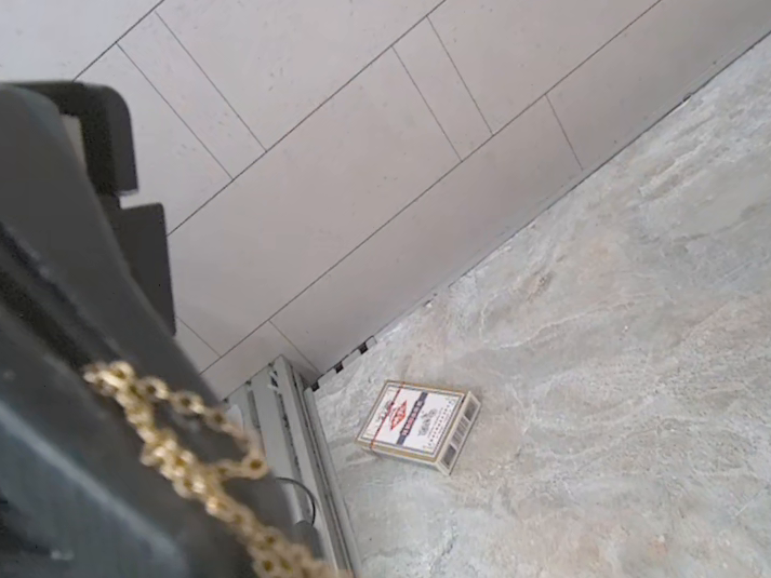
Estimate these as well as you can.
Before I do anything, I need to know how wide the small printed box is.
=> 2.3 inches
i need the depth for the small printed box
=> 22.4 inches
